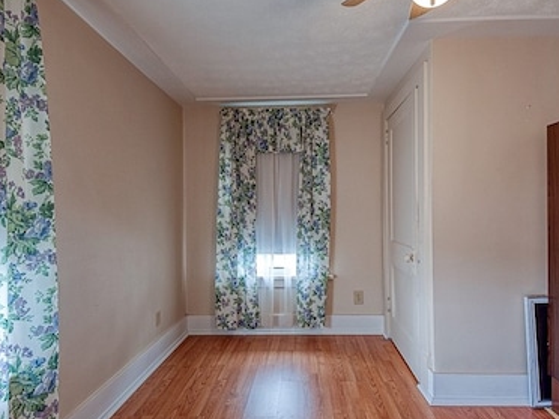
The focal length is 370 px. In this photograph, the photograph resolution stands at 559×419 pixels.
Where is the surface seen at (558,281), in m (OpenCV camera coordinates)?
(1.67, 0.43, 2.16)

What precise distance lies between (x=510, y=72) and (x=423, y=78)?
0.53 m

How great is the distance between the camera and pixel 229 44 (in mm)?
2453

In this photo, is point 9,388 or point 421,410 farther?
point 421,410

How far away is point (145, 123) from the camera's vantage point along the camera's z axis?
116 inches

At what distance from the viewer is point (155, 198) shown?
3.14m

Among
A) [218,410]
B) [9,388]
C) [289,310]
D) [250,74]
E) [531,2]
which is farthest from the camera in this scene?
[289,310]

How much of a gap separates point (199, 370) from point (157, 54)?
2.39 m

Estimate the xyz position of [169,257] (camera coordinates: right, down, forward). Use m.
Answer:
(-1.01, 0.44, 3.44)

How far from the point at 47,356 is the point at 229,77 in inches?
91.0

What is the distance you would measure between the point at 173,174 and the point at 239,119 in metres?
0.87

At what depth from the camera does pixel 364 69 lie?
289 cm

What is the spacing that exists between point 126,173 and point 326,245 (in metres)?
1.98

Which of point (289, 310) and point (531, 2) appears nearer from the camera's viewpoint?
point (531, 2)

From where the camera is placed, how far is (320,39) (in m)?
2.37

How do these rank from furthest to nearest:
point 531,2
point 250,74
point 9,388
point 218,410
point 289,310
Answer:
point 289,310
point 250,74
point 218,410
point 531,2
point 9,388

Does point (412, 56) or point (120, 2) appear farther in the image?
point (412, 56)

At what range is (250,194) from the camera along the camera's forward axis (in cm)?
380

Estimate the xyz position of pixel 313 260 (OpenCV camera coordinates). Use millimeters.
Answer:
(347, 519, 3731)

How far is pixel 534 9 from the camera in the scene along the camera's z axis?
2.04 metres

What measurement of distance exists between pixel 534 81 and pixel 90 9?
2695mm

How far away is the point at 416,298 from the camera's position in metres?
2.76

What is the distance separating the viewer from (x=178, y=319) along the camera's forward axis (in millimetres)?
3631
